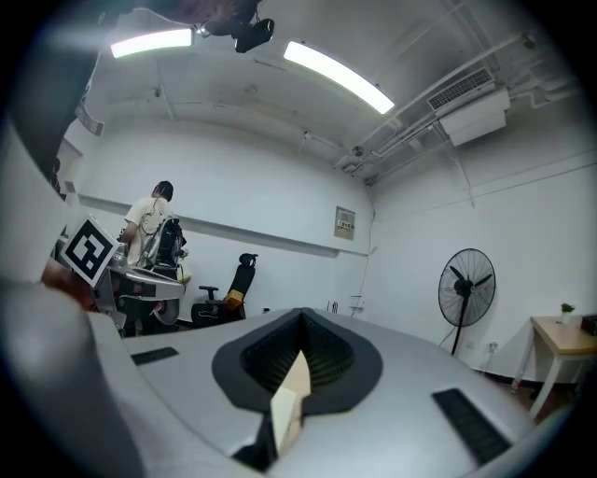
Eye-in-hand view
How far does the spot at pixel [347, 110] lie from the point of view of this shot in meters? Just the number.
1.52

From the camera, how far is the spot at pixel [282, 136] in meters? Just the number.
1.98

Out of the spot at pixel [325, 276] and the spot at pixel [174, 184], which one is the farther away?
spot at pixel [325, 276]

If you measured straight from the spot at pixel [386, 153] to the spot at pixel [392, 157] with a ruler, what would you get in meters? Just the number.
0.33

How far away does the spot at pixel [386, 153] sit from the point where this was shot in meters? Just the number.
1.93

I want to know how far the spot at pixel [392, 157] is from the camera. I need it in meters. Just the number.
2.12

